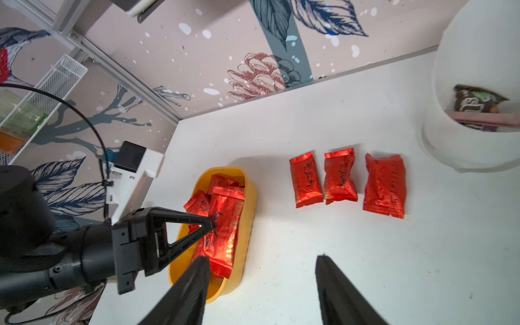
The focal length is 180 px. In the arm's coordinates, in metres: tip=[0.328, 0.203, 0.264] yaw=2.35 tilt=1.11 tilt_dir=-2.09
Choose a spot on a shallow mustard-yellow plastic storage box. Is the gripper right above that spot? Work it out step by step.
Shallow mustard-yellow plastic storage box: at (239, 177)
Going straight down, the gripper lands at: (339, 281)
Gap right in the picture ~ -0.173 m
Gap up in the picture ~ 0.192 m
Picture right, in the arm's axes = (cos(yaw), sin(yaw)) = (cos(2.35), sin(2.35)) = (-0.703, 0.711)
Picture up, in the arm's axes = (-sin(yaw), cos(yaw)) = (-0.711, -0.703)
Move = gap right * picture right + gap up * picture up = -0.173 * (-0.703, 0.711) + 0.192 * (-0.711, -0.703) = (-0.015, -0.258) m
Goal = tip + move = (0.328, 0.203) + (-0.015, -0.258) = (0.313, -0.055) m
Length of the move = sqrt((-0.015)**2 + (-0.258)**2) = 0.258 m
Lined up (within 0.02 m)? 0.258 >= 0.02, so no
